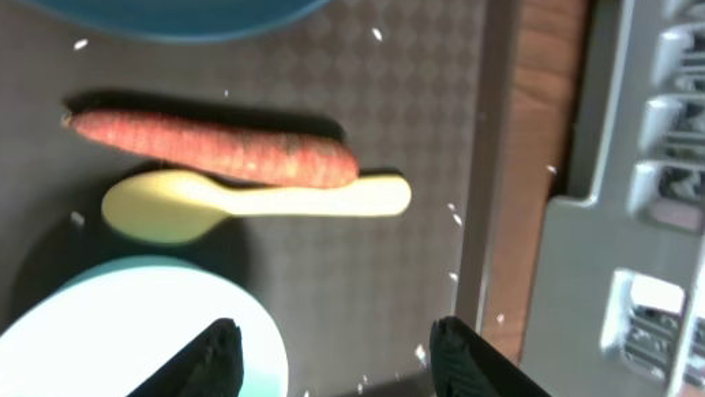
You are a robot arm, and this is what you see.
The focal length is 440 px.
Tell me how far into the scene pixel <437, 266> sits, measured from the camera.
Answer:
29 centimetres.
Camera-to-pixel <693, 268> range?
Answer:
26 centimetres.
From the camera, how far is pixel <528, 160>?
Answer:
31 centimetres.
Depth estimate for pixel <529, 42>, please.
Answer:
29 centimetres.
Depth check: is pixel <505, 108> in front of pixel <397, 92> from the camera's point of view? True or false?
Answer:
False.
